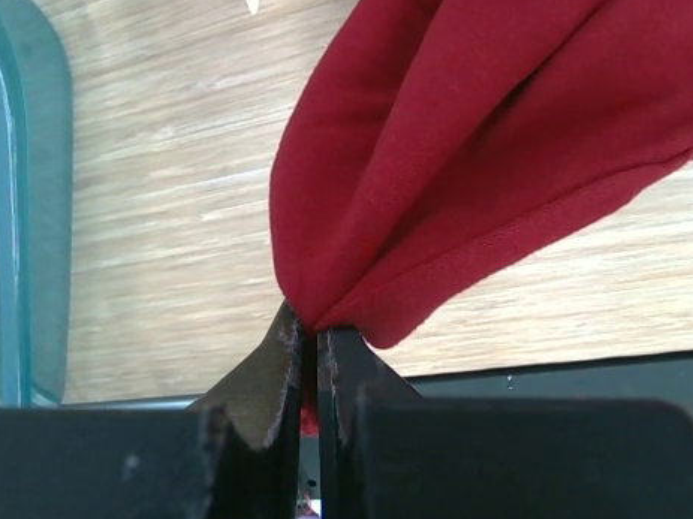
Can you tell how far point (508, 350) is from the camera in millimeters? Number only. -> 326
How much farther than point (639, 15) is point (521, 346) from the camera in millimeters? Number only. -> 102
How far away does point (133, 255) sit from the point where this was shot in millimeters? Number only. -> 351
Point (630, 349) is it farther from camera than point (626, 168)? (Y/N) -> Y
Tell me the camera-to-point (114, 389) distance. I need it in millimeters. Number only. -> 403
